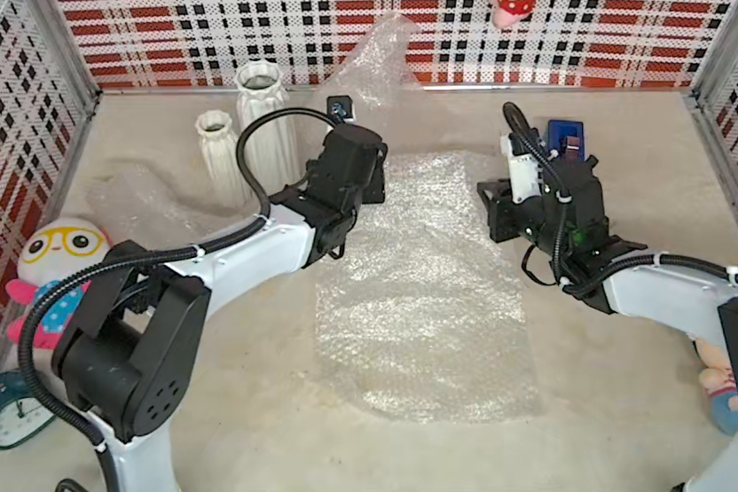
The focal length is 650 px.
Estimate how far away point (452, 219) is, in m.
0.98
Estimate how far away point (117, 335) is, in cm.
51.8
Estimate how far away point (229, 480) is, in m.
0.82
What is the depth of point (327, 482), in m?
0.81
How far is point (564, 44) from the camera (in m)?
1.23
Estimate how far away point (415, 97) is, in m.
1.22
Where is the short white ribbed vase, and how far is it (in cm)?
(216, 128), 96.0 cm
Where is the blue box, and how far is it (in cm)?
(570, 138), 107.2 cm
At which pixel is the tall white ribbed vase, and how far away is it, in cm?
(259, 81), 97.0 cm
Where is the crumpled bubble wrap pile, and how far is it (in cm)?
(382, 84), 119.3 cm
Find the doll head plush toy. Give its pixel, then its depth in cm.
(716, 376), 82.1 cm
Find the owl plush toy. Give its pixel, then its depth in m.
(63, 248), 0.931 m
